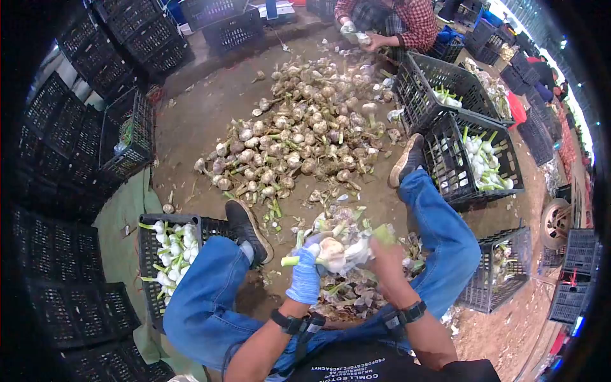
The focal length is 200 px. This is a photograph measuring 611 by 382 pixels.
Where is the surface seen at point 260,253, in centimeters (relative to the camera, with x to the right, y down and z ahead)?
(-16.6, 19.6, 63.3)

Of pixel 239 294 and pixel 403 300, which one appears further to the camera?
pixel 239 294

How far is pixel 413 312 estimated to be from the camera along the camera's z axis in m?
0.296

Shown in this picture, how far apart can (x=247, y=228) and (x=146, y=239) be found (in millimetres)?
405

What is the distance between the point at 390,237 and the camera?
382 millimetres

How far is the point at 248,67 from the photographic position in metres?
0.906

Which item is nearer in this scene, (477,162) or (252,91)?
(477,162)

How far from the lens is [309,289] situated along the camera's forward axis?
0.323 meters

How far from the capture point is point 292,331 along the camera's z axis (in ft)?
1.006

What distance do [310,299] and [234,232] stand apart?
40.3cm

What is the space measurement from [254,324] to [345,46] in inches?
60.54

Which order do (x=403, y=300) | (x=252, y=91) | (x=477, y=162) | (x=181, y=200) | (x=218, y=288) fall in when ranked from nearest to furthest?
(x=403, y=300), (x=218, y=288), (x=477, y=162), (x=181, y=200), (x=252, y=91)

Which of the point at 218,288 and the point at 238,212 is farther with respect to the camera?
the point at 238,212

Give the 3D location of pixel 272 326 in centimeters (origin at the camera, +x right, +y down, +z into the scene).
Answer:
(-6.8, 23.9, 29.6)

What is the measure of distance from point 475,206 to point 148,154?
5.508 feet

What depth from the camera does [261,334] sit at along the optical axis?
0.283 meters

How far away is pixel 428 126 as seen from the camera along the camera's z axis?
0.653m

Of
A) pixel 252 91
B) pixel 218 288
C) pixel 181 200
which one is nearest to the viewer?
pixel 218 288

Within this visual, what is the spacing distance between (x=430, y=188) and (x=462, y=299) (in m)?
0.556

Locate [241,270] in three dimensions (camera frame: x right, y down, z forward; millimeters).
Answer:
(-200, 220, 523)

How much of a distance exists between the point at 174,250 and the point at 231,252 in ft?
0.909

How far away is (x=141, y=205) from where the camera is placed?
2.255ft

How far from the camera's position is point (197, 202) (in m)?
0.744
